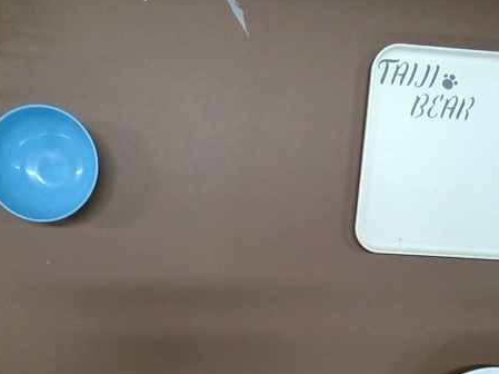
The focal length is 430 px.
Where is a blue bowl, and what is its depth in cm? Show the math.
Position in the image: (40, 156)
Edges: (40, 105), (40, 222)
Apparent span = 222 − 105 = 117 px
Actual span ≈ 13.6 cm
Distance from the camera = focal length × actual span / apparent span = 430 × 13.6 / 117 = 50.0 cm
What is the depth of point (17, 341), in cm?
57.4
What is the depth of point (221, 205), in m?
0.561
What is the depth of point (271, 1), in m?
0.531
